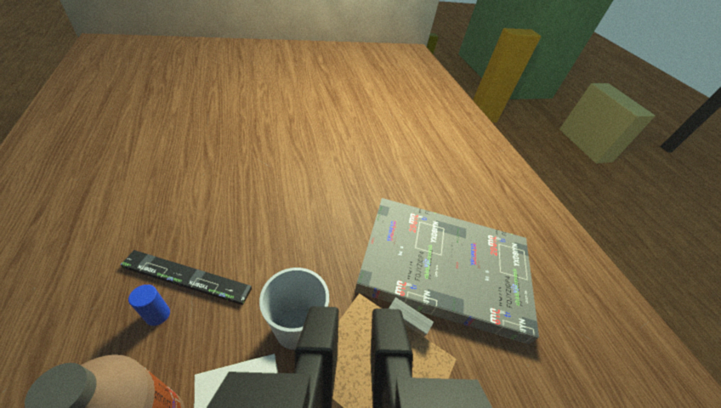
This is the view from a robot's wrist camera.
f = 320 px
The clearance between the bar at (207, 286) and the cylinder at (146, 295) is 1.1 inches.
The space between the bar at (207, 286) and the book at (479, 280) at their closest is 5.2 inches.
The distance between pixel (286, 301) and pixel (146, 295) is 5.7 inches.
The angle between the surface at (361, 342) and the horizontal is 0°.
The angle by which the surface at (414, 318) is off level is 14°.
